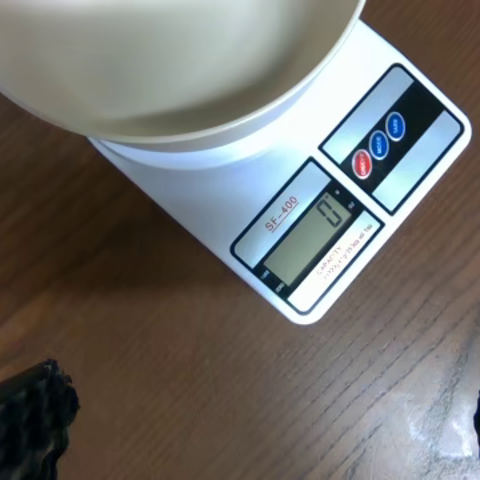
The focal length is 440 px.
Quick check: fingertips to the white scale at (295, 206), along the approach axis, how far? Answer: Estimated 15 cm.
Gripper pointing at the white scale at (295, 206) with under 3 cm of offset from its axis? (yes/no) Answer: yes
